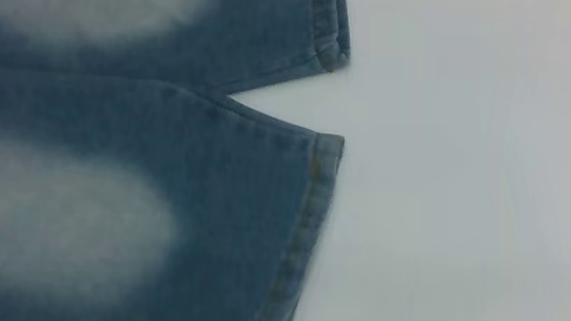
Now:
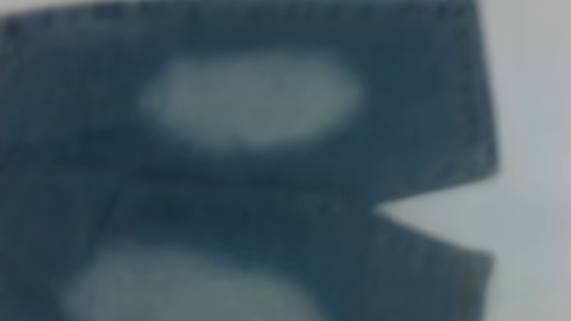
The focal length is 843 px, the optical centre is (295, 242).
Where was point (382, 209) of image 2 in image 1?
[229, 98]
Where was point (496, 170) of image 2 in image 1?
[345, 63]
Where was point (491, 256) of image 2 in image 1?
[341, 139]
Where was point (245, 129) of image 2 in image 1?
[85, 24]
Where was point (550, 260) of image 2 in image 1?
[399, 144]
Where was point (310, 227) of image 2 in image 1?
[153, 115]
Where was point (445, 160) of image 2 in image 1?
[295, 53]
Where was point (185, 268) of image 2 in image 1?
[14, 157]
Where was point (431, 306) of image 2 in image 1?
[279, 188]
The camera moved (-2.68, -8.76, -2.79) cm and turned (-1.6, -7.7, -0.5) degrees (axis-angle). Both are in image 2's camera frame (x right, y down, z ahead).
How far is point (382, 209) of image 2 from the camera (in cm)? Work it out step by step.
In image 1: (229, 98)
Lens distortion: small
With the camera's turn undone = (229, 98) rotated by (1.6, 7.7, 0.5) degrees = (344, 74)
Disparity in y = 74 − 209 = -135 px
Pixels from centre = 74 − 242 = -168 px
Depth = (focal length × move down − pixels from centre × move ahead) / disparity = (843 × (-8.76) − (-168) × (-2.79)) / (-135) = (-7384.68 − 468.72) / (-135) = -7853.4 / (-135) = 58.2 cm
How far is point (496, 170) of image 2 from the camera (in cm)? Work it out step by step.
In image 1: (345, 63)
Lens distortion: small
With the camera's turn undone = (345, 63) rotated by (1.6, 7.7, 0.5) degrees = (463, 36)
Disparity in y = 36 − 170 = -134 px
Pixels from centre = 36 − 242 = -206 px
Depth = (focal length × move down − pixels from centre × move ahead) / disparity = (843 × (-8.76) − (-206) × (-2.79)) / (-134) = (-7384.68 − 574.74) / (-134) = -7959.42 / (-134) = 59.4 cm
